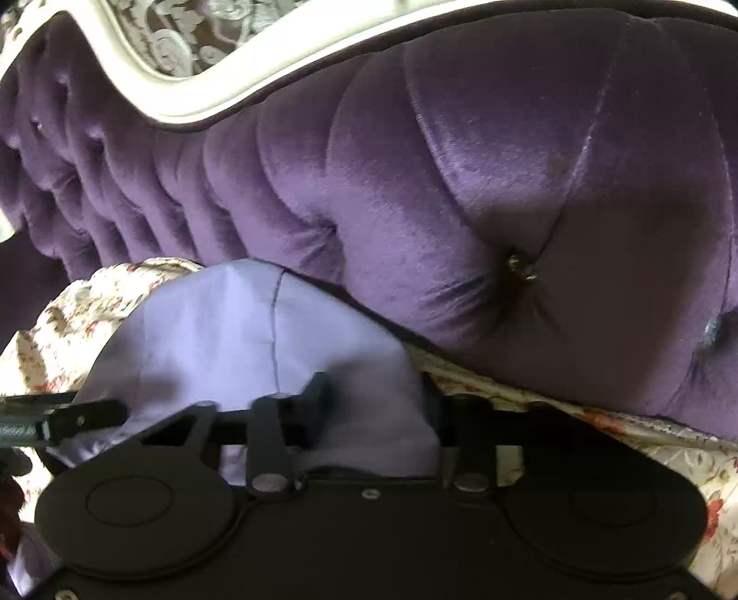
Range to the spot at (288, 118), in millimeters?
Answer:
Depth: 127 millimeters.
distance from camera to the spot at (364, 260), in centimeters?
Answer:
About 13.4 centimeters.
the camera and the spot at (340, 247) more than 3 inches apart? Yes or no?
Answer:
yes
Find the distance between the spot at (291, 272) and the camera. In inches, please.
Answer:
It's 6.7 inches away.
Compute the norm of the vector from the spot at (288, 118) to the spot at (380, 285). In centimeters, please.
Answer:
Estimated: 8.1 centimeters.
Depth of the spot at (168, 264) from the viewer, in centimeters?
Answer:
About 28.9 centimeters from the camera.
